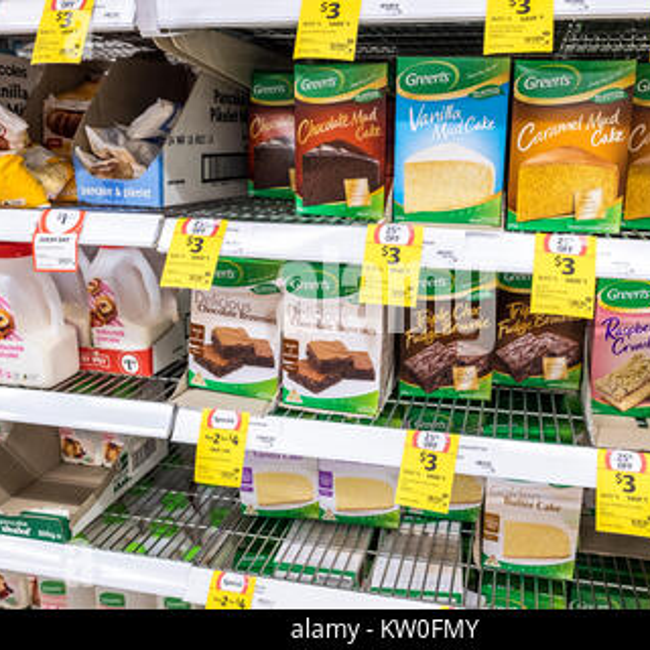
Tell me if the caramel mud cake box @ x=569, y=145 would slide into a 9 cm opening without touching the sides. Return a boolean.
False
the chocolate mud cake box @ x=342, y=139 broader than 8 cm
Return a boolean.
True
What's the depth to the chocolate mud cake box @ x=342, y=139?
About 103.8 cm
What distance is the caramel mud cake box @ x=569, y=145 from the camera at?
About 97.5 cm
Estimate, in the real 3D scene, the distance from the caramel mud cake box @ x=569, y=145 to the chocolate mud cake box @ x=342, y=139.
About 27.4 cm
